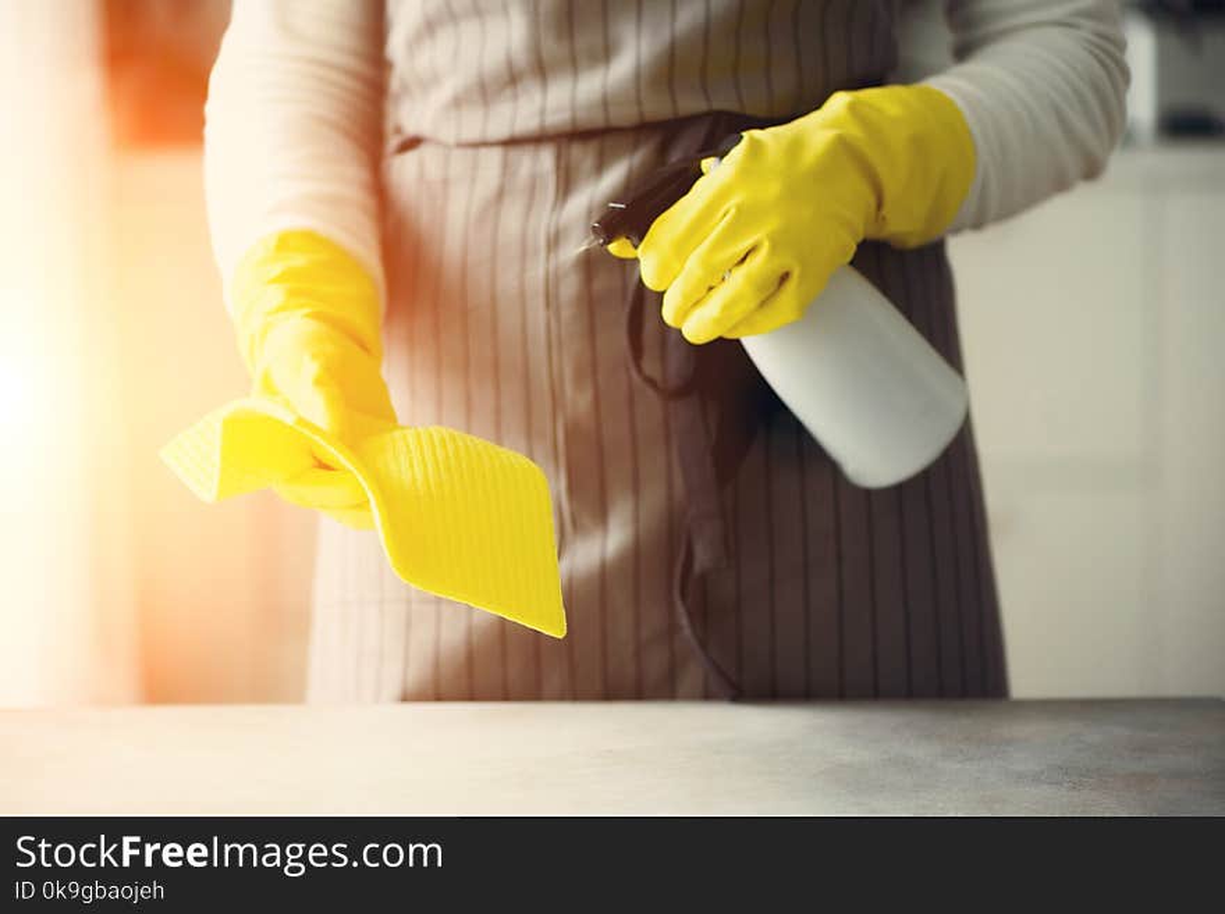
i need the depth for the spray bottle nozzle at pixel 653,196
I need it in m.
About 0.982 m from the camera.
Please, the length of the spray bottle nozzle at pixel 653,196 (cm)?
9.8 cm end to end.
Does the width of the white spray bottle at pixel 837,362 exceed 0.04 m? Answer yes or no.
yes
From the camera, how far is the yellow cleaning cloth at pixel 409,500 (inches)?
Depth: 37.6 in.
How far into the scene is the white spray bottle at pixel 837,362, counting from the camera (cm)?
100.3 cm.
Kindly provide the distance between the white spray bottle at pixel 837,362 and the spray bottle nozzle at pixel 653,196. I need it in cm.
Approximately 13.9 cm.
